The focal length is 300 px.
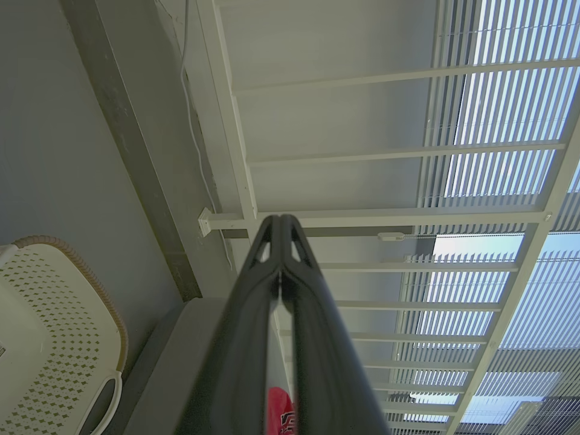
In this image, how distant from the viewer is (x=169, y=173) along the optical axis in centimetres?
75.2

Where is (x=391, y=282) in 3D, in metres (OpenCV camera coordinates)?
(0.399, 0.254, 1.191)

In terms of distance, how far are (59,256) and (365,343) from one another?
120.6 centimetres

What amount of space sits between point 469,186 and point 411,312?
0.519 meters

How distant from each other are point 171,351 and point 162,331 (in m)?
0.082

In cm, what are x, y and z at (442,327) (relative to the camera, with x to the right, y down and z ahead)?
(58.4, 42.1, 117.0)

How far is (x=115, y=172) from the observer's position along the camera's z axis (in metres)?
0.648

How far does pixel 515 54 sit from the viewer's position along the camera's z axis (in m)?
0.757

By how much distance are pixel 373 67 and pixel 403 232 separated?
1.763 feet

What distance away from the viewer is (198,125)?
947 millimetres

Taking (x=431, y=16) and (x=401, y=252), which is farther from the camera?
(x=401, y=252)

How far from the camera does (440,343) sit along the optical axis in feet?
3.903

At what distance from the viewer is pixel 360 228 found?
1.120 metres

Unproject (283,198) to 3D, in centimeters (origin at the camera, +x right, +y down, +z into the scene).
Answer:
(-2.5, -7.6, 116.3)

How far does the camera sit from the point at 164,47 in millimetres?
727

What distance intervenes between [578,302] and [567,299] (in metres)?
0.053

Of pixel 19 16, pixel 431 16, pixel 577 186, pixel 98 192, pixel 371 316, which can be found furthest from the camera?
pixel 371 316

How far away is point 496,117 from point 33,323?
115.6cm

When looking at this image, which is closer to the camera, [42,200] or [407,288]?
[42,200]

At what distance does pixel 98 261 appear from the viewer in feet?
1.951

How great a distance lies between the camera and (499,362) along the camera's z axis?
1393mm

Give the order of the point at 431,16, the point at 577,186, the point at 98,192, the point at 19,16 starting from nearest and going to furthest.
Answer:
the point at 19,16
the point at 98,192
the point at 431,16
the point at 577,186

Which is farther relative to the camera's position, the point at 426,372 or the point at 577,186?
the point at 426,372
